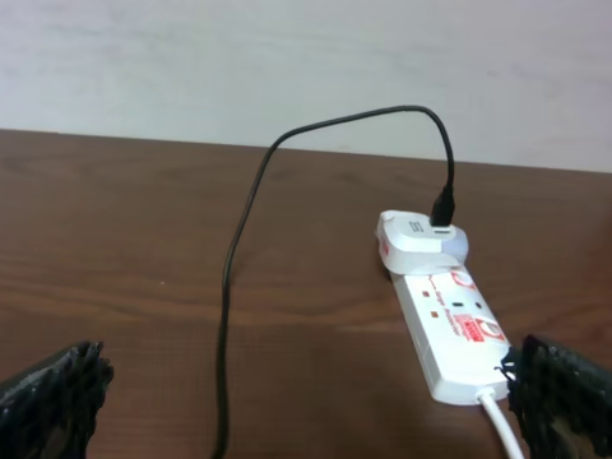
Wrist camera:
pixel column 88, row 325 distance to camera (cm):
29.9
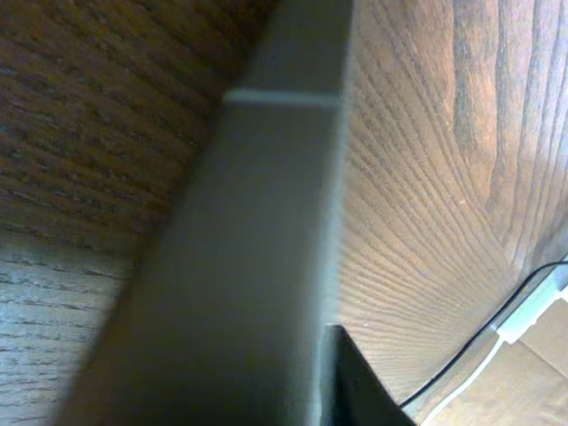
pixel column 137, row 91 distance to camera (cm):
5.7
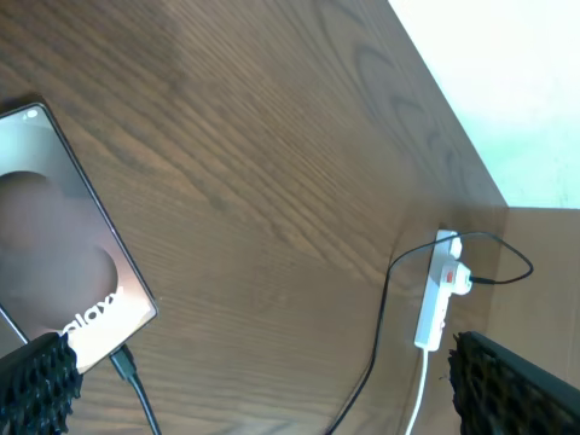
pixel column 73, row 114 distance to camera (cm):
23.4
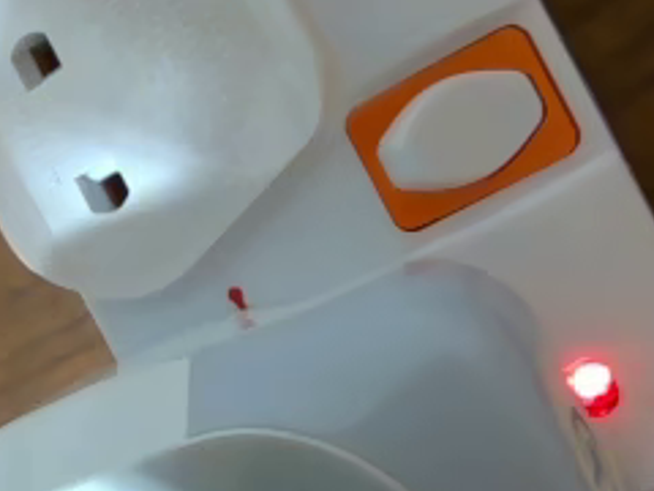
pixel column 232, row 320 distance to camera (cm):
11.0
